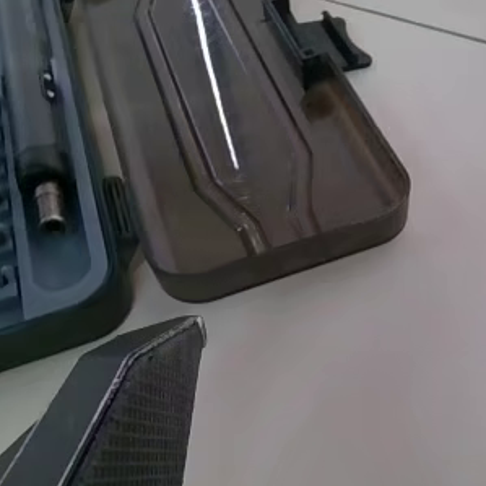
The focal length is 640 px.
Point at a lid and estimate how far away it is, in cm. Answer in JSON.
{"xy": [233, 114], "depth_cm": 22.4}
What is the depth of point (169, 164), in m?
0.213
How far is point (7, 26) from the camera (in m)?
0.239
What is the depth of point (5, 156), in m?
0.208
